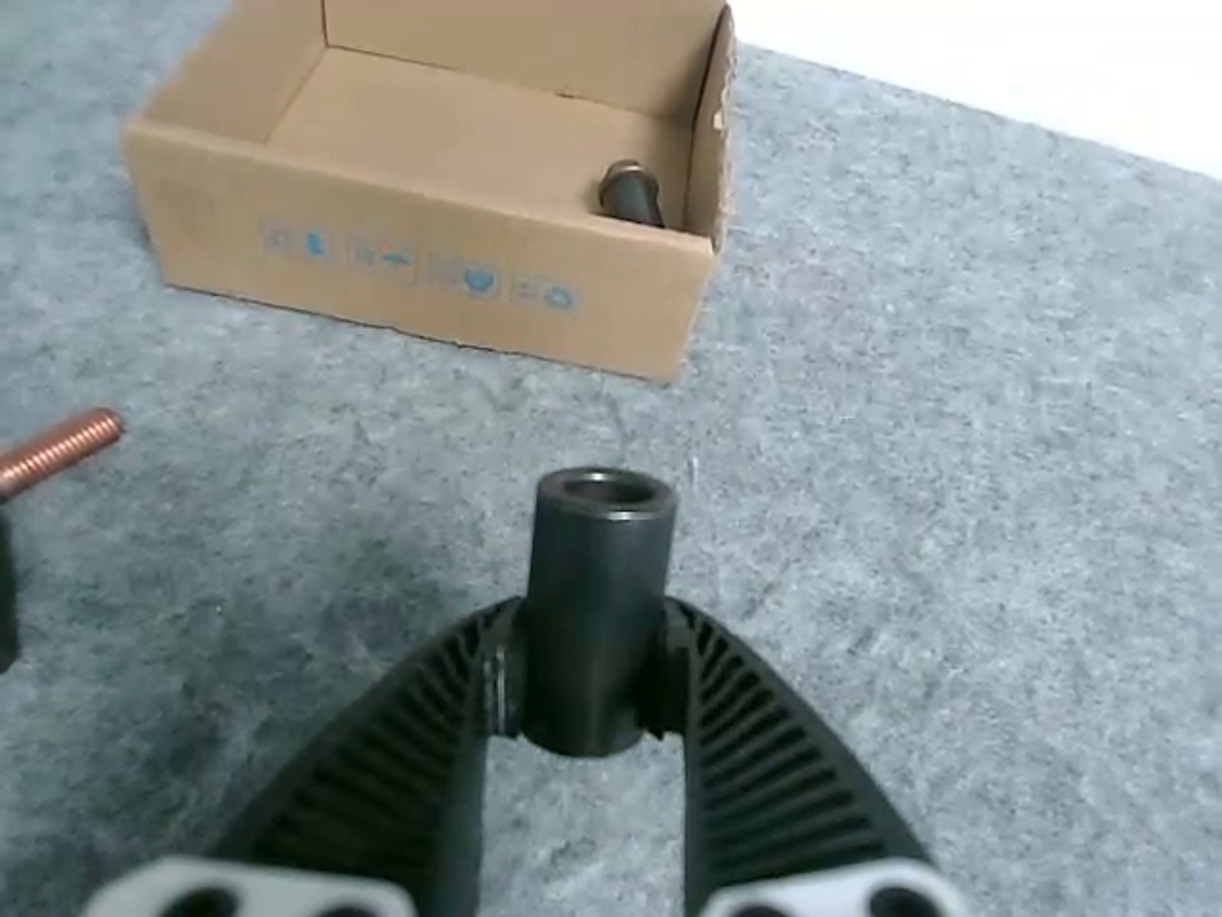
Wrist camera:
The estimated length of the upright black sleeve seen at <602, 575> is 4.2 cm.
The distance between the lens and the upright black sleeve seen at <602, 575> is 11.6 cm.
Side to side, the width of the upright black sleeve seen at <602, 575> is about 2.0 cm.
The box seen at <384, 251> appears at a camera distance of 22.8 cm.
